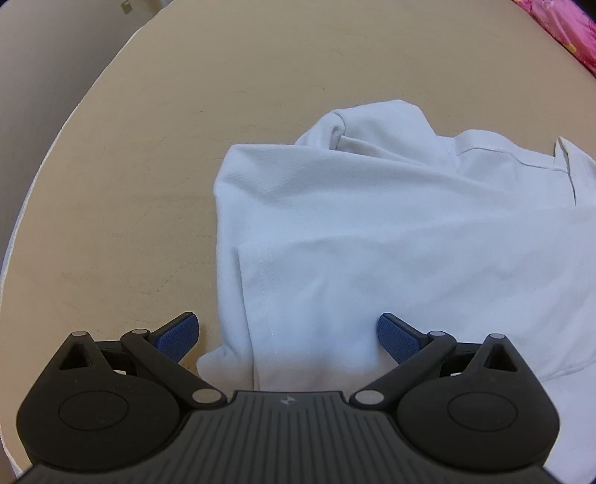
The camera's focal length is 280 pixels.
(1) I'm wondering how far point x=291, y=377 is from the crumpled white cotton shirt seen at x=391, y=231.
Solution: around 9.6 cm
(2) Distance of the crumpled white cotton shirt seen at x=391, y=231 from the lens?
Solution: around 15.0 cm
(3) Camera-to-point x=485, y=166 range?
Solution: around 16.7 cm
